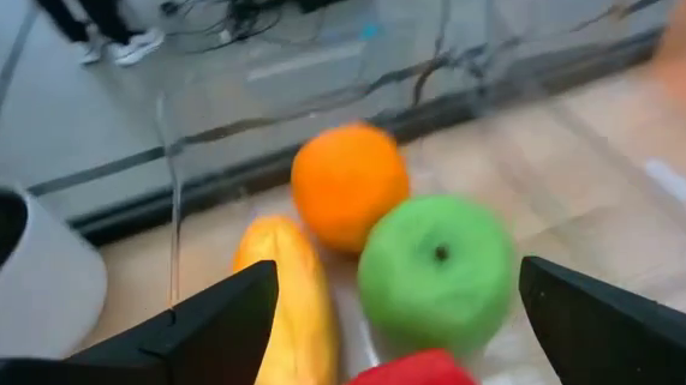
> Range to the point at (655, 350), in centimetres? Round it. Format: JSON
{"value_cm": 6}
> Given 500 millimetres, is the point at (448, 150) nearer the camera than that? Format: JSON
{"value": true}
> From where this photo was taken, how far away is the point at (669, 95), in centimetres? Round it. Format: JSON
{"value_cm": 31}
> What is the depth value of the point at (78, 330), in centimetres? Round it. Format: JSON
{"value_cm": 23}
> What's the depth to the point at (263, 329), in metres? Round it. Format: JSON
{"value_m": 0.10}
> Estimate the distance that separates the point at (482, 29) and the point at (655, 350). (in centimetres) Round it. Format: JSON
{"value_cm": 27}
